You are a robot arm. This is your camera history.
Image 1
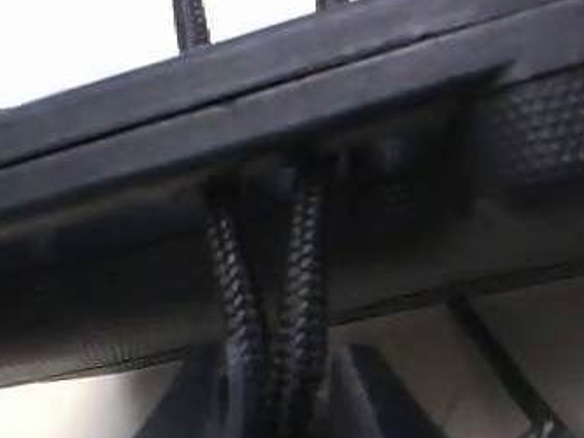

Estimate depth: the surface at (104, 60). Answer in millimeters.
613 millimetres
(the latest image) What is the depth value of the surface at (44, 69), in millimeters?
587 millimetres
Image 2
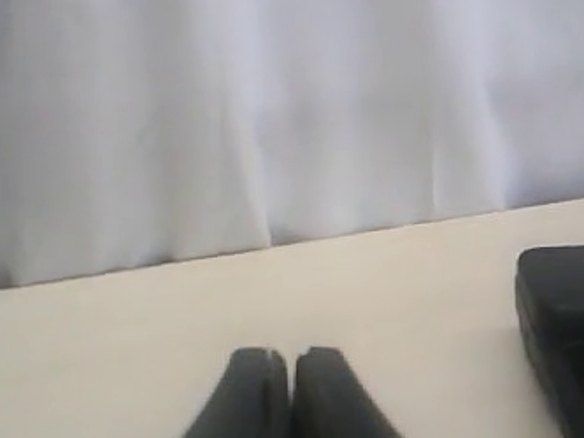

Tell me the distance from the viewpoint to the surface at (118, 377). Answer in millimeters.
567 millimetres
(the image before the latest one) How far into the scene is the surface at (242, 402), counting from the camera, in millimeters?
100 millimetres
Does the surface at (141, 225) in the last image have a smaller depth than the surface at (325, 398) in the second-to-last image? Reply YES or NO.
NO
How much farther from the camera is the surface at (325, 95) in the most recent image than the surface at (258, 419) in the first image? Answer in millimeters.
557 millimetres
